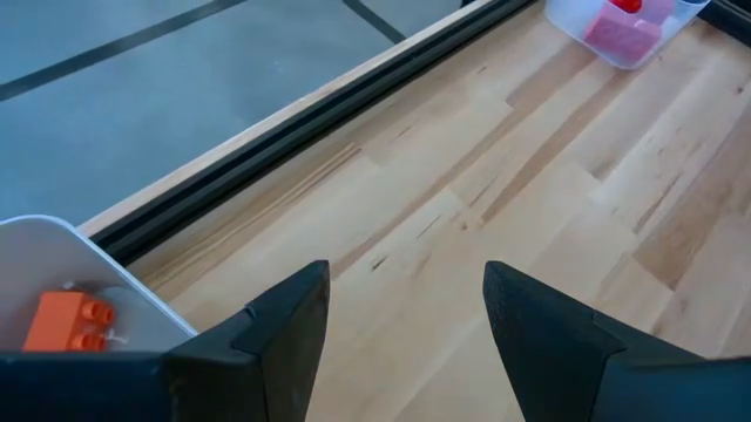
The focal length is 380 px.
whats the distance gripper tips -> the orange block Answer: I'd put it at 197 mm.
